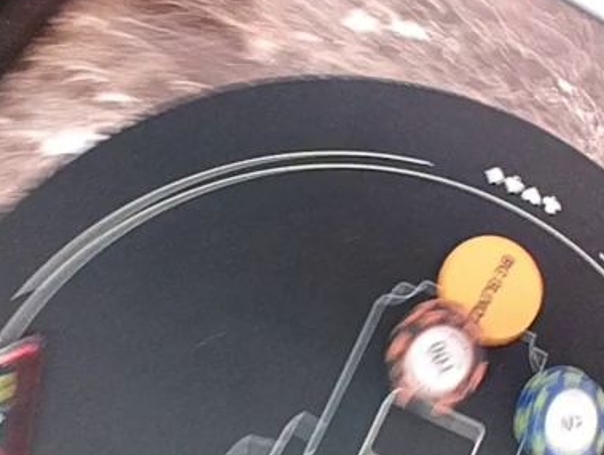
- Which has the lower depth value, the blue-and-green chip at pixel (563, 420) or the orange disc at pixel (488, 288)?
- the blue-and-green chip
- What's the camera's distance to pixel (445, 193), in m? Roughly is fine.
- 0.26 metres
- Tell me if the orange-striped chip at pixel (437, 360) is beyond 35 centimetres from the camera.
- no
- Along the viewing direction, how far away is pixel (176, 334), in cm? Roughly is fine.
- 23 centimetres
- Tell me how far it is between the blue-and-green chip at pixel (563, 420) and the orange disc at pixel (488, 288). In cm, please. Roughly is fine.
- 7 centimetres
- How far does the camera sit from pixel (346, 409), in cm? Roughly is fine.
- 22 centimetres
